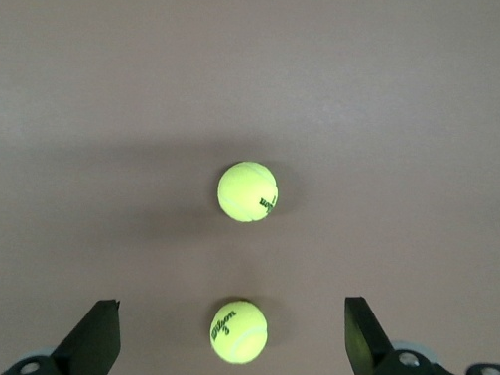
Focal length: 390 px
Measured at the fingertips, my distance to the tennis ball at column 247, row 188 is 25 centimetres.
